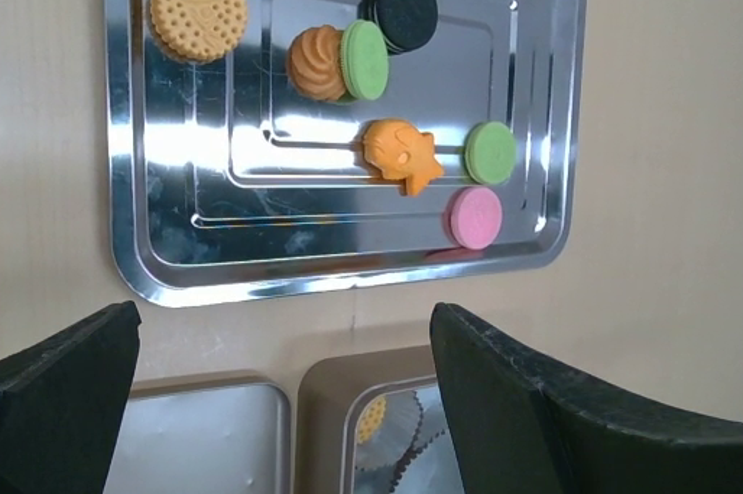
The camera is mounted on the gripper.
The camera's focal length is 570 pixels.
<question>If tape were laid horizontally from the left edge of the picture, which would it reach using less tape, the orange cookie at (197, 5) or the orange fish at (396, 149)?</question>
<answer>the orange cookie</answer>
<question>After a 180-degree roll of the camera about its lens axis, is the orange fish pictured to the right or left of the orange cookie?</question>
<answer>left</answer>
